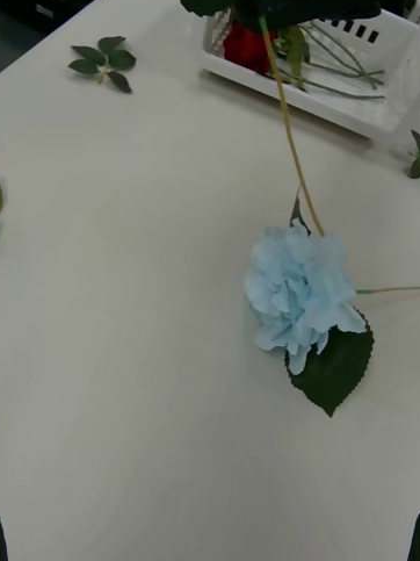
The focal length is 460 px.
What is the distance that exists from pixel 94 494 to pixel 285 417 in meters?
0.177

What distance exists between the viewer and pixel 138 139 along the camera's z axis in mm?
595

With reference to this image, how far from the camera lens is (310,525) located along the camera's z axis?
0.355 m

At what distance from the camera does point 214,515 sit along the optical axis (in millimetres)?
341

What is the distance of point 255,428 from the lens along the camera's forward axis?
39.4 cm

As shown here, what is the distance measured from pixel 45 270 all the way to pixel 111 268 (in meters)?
0.063

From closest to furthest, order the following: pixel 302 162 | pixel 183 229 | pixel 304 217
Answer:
pixel 183 229 < pixel 304 217 < pixel 302 162

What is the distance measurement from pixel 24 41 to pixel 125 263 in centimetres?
207.7

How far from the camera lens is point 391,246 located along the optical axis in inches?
23.72

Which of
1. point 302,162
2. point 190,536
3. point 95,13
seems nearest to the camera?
point 190,536

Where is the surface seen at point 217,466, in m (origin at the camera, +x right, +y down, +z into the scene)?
(0.006, 0.152, 0.365)

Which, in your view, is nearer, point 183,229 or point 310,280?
point 310,280

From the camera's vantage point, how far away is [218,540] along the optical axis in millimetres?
331

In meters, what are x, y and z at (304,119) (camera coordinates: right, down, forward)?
(0.152, -0.260, 0.743)

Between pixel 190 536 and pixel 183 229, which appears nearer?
pixel 190 536

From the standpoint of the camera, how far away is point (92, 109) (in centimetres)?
60.8

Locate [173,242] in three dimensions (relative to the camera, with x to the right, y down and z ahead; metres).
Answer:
(-0.040, -0.042, 0.503)

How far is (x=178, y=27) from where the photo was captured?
2.679 feet

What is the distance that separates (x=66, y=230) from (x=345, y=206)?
371 mm

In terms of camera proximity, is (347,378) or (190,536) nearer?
(190,536)

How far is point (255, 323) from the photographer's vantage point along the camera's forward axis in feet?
1.527

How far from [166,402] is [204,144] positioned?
1.240ft

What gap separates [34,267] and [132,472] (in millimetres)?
213
